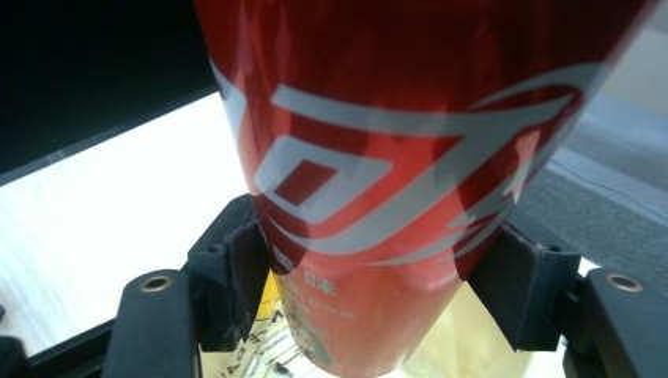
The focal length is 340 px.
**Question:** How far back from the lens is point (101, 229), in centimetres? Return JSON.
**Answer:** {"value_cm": 35.5}

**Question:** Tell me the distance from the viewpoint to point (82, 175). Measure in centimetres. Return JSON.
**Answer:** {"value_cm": 40.5}

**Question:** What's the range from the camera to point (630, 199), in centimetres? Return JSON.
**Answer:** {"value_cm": 133.1}

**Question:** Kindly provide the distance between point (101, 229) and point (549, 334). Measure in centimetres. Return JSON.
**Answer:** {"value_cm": 40.4}

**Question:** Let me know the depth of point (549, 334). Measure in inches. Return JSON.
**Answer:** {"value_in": 2.8}

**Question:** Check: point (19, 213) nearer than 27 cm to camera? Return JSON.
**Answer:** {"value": false}

